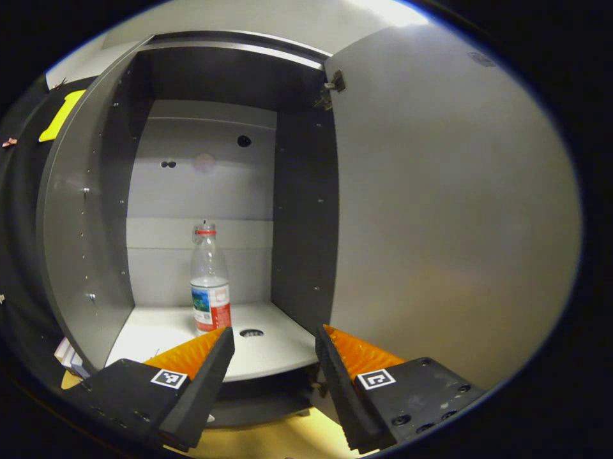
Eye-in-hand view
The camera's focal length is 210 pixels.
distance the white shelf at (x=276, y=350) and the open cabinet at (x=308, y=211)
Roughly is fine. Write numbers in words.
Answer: twenty-nine centimetres
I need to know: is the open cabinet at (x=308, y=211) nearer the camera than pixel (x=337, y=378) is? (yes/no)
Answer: no
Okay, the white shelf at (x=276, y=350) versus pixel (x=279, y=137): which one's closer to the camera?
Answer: the white shelf at (x=276, y=350)
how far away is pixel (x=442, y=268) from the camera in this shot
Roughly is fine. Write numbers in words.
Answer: fifteen centimetres
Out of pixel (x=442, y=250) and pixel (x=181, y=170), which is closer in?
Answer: pixel (x=442, y=250)
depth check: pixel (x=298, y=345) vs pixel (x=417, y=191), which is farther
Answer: pixel (x=298, y=345)
